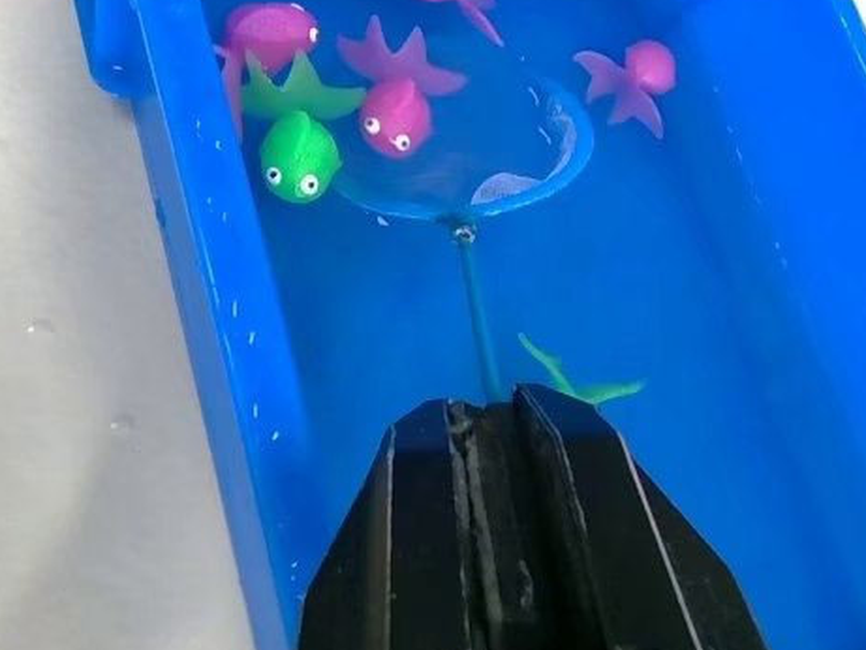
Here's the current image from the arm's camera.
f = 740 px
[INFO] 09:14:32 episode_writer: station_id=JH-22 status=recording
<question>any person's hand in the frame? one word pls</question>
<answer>No</answer>
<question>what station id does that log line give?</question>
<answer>Station JH-22</answer>
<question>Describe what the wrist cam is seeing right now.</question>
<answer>The camera looks down into a blue plastic bin holding several toy fish with finned tails. A black gripper at the bottom of the view is holding the handle of a small round net. A pale surface is visible outside the bin on the left.</answer>
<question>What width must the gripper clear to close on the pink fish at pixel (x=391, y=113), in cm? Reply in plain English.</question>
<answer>Edge to edge, the pink fish at pixel (x=391, y=113) spans 1.9 cm.</answer>
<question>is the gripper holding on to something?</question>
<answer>Yes, it has a thin handle between its jaws.</answer>
